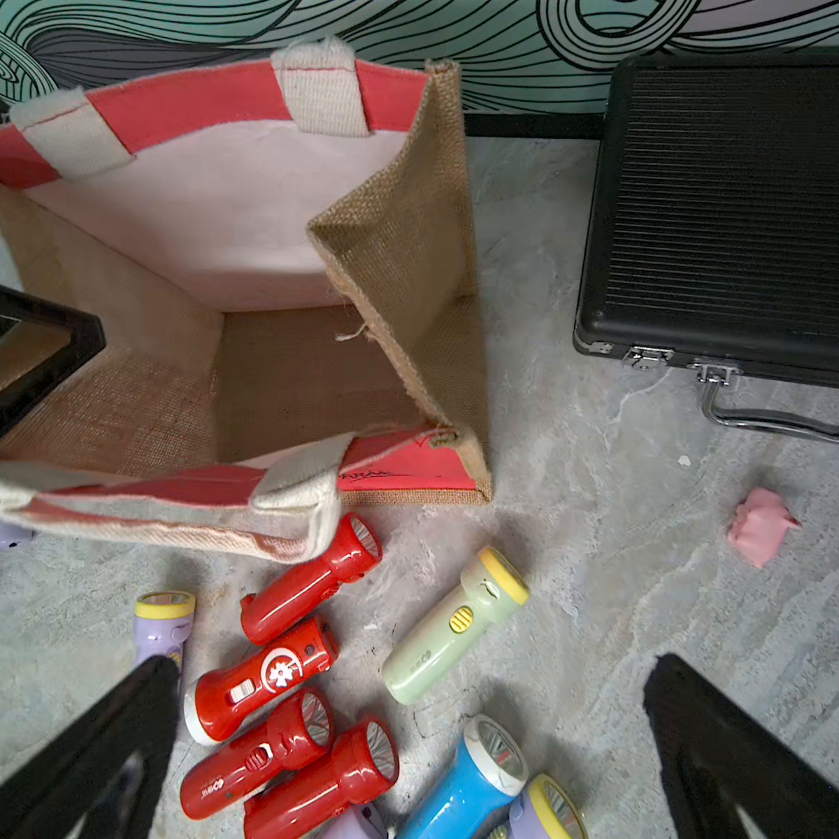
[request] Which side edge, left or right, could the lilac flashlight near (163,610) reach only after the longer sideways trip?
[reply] right
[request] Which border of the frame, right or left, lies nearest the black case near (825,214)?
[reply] right
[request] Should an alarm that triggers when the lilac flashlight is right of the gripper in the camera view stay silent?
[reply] yes
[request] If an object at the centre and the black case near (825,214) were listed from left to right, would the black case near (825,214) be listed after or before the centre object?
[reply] after
